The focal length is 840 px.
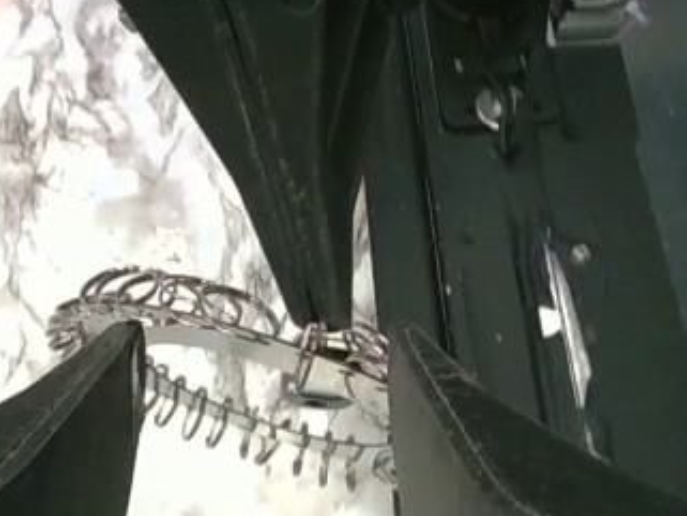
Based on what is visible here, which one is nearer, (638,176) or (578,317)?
(578,317)

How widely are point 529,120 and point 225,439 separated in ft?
0.817

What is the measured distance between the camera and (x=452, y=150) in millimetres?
490

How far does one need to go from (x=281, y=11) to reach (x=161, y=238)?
32.4 centimetres

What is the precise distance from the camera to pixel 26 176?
1.561 ft

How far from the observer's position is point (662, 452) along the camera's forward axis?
0.426 m

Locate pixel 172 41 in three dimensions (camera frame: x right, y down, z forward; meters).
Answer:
(-0.033, -0.042, 0.160)

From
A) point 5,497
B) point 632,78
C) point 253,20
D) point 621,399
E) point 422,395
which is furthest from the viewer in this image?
point 632,78

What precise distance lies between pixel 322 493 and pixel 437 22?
28.6 cm

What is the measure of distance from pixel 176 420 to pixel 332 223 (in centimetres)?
27.2

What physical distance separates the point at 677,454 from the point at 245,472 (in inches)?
8.45

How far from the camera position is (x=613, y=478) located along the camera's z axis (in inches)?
3.27

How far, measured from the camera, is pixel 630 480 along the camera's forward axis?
8.3 centimetres

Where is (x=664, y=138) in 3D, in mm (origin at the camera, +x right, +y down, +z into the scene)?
(186, -70, 495)

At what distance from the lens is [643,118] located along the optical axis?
0.500 meters

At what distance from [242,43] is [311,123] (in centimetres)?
2.1

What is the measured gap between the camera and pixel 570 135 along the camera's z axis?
0.493 m

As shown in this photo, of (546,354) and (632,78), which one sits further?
(632,78)

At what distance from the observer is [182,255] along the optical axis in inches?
18.10

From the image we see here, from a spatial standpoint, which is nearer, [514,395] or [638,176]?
[514,395]

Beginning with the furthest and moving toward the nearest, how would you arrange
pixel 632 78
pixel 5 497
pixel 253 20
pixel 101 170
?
pixel 632 78, pixel 101 170, pixel 253 20, pixel 5 497

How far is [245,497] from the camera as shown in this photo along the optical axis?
0.412 meters

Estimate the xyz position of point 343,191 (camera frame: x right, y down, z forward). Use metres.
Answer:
(0.000, -0.015, 0.191)
